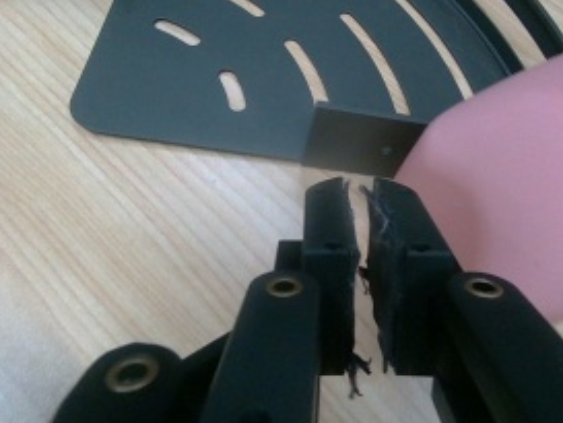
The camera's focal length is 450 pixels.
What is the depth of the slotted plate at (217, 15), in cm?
23.2
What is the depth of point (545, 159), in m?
0.103
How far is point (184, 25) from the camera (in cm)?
22.6
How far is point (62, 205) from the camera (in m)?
0.172
